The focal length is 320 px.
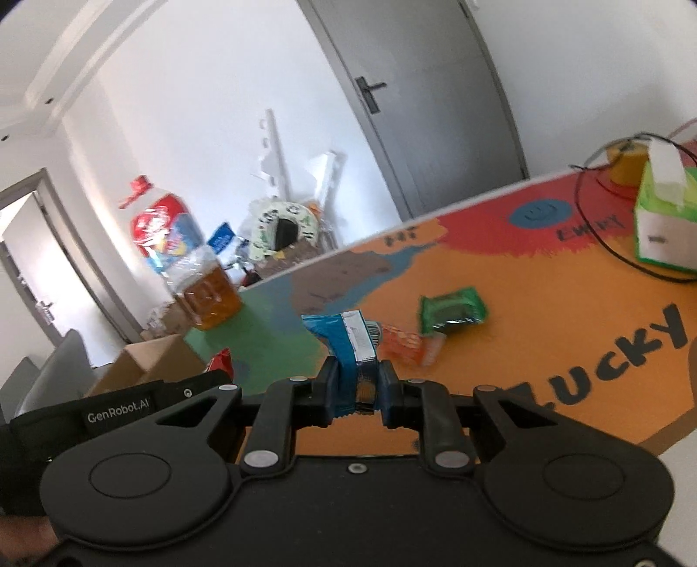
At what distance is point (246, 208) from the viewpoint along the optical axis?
200.6 cm

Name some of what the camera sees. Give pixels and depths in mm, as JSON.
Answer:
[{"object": "blue snack", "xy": [349, 349], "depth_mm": 125}]

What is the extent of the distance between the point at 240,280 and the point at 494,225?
2.02m

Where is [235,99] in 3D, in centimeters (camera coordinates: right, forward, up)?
(-74.3, 163.2, 114.2)

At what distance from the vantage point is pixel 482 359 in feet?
0.82

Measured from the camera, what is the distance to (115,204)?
2021 mm

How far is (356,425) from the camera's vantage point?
9.86 inches

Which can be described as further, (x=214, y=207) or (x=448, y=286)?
(x=214, y=207)

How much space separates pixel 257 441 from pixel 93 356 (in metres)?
3.42

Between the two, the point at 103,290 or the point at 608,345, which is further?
the point at 103,290

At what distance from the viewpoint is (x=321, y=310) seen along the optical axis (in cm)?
43.2

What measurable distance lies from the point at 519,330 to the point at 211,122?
2.09 metres

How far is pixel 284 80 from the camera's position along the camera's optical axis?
157.5cm

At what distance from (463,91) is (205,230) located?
1.91 m

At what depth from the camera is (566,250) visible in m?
0.30

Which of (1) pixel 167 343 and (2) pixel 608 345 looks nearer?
(2) pixel 608 345

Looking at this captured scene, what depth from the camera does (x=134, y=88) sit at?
1545 millimetres

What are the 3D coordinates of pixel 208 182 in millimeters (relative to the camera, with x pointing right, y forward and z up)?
(-987, 1919, 701)
